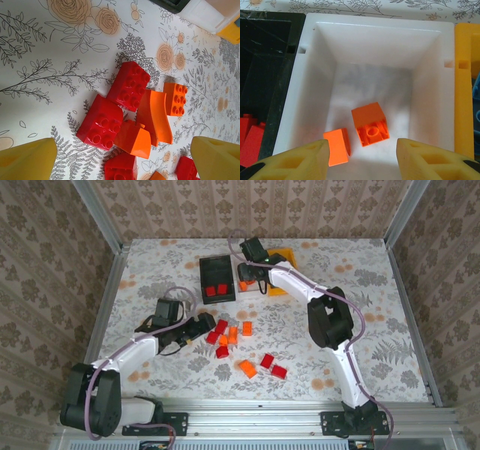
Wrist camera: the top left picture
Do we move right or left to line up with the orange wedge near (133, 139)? right
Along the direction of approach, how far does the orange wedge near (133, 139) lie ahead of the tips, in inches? 1.8 in
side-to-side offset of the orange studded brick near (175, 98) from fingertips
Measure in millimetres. 77 mm right
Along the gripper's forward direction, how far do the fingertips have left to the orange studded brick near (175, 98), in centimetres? 11.5 cm
